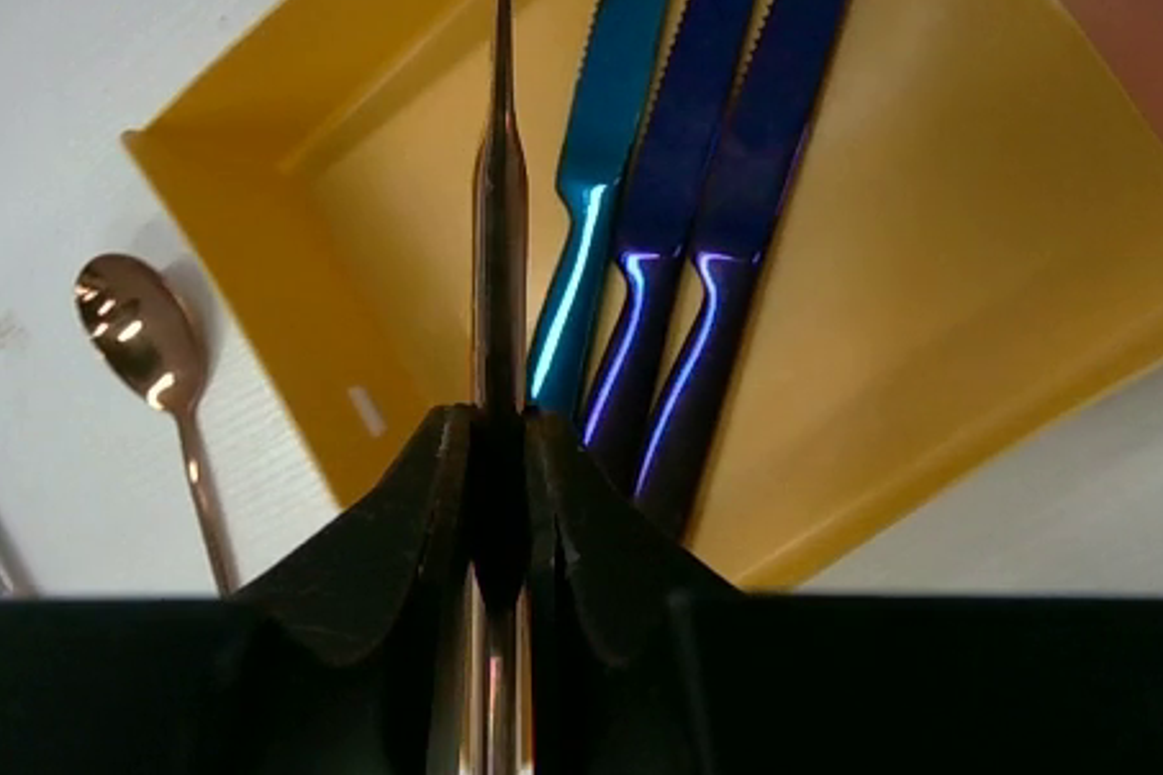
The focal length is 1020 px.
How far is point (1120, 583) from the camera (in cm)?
22.0
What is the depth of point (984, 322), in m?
0.23
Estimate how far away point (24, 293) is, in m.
0.36
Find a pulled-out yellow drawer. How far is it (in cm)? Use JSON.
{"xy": [969, 327], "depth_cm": 23.3}
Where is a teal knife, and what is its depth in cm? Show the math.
Location: (609, 68)
Endpoints: (578, 78), (648, 93)
Span in pixels = √((648 - 578)² + (93 - 78)²) = 72 px
Actual span ≈ 2.0 cm
Depth = focal length · actual span / span in pixels = 1020 · 2.0 / 72 = 28.3 cm
